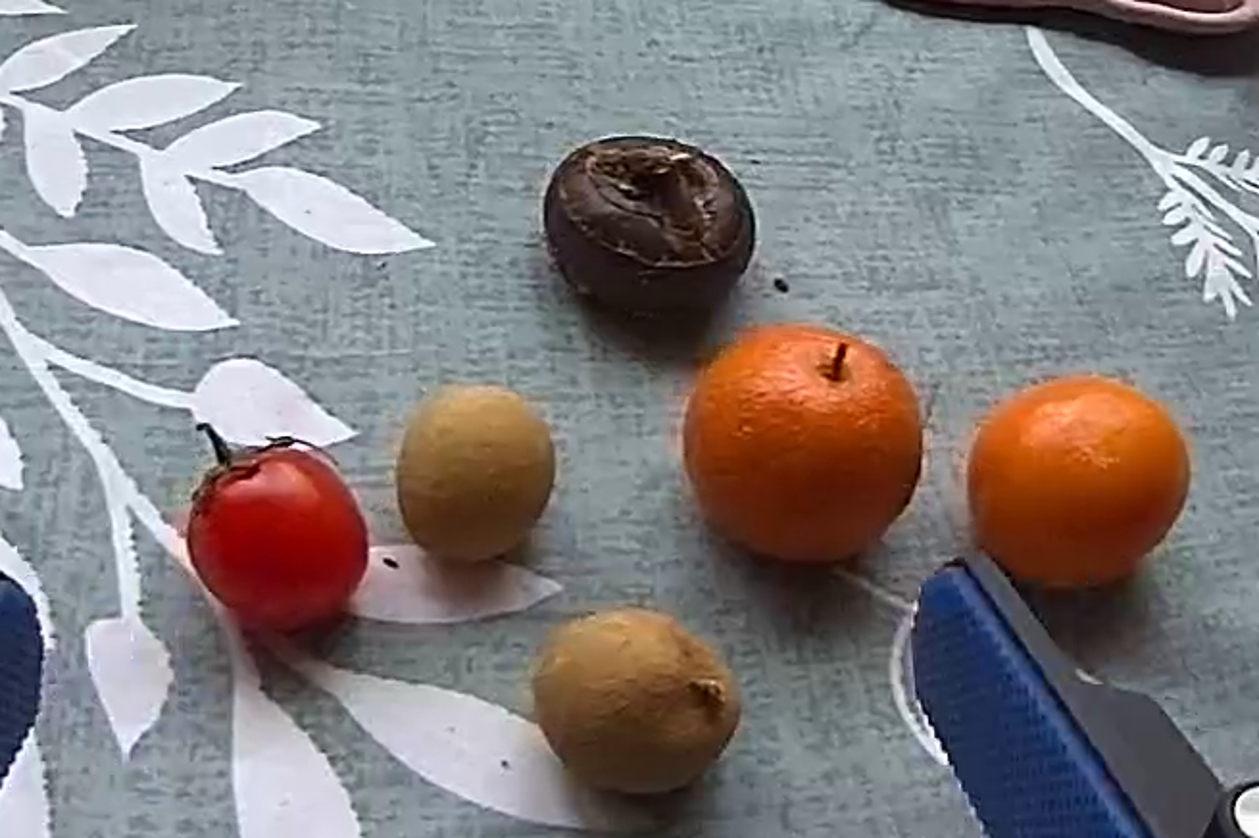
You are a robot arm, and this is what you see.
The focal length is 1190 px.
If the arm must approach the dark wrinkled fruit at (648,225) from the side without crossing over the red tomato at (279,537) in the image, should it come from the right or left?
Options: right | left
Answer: right
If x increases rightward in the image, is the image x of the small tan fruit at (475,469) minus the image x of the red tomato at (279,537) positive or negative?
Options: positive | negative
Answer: positive
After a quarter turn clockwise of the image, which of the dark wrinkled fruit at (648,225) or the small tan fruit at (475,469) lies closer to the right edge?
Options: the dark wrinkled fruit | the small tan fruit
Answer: the dark wrinkled fruit
